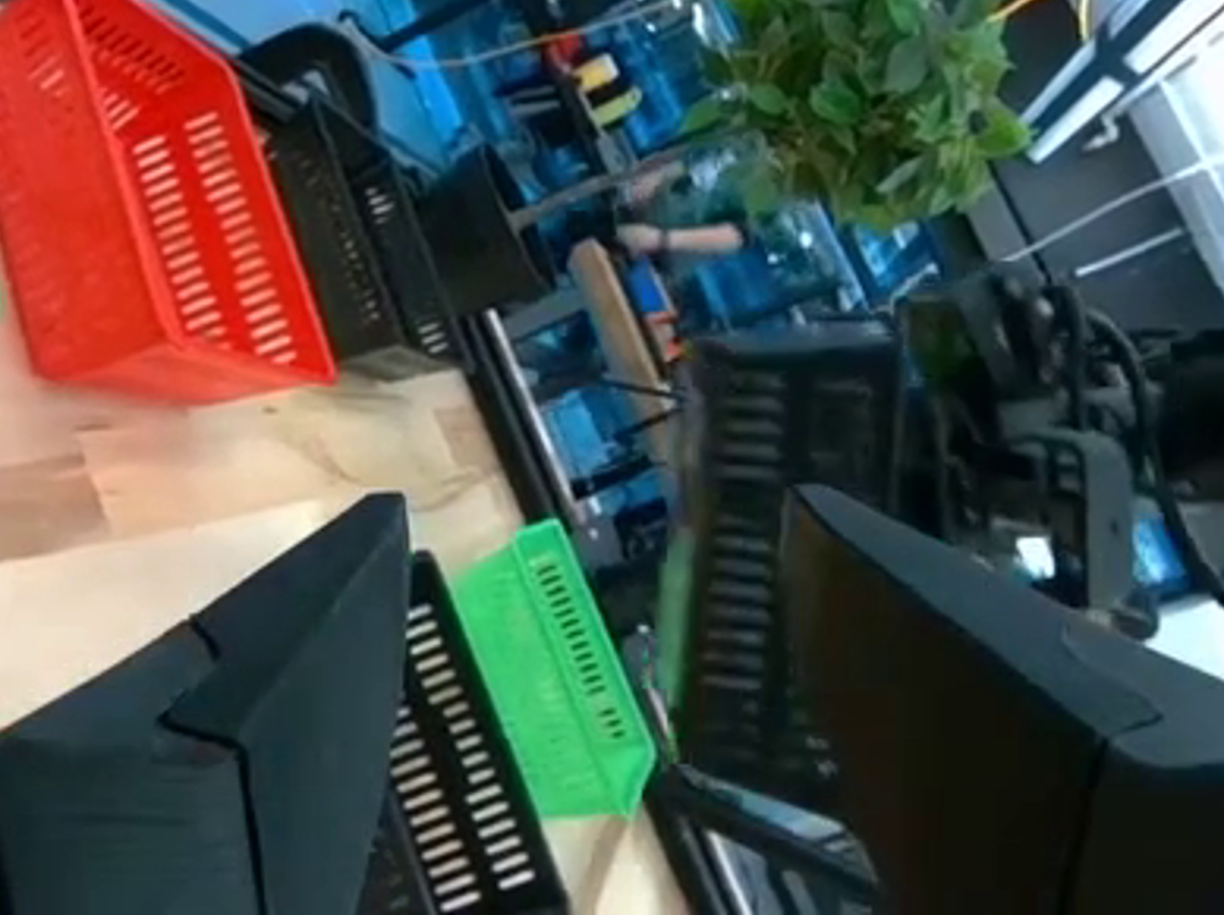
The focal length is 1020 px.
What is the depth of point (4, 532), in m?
0.288
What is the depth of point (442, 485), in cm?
64.5
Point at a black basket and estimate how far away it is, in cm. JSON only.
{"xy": [467, 815], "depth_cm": 41.5}
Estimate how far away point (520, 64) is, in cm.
419.2
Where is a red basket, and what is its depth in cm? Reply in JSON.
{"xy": [67, 61], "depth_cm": 32.8}
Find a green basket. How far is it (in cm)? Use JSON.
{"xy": [564, 699], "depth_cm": 52.2}
